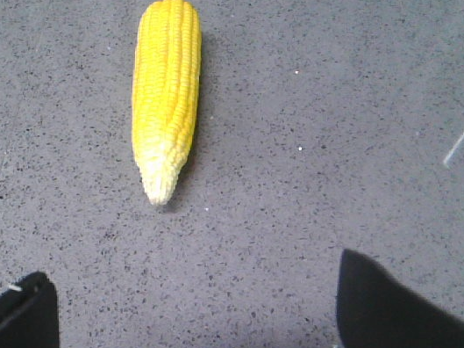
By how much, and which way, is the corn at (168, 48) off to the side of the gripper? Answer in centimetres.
Approximately 2.2 cm to the left.
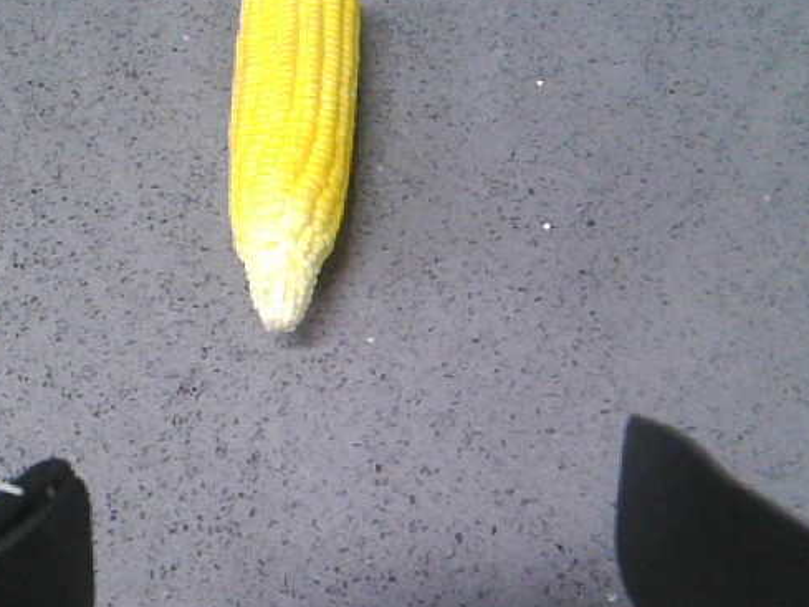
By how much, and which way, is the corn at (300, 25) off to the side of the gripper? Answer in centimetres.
Approximately 2.2 cm to the left.
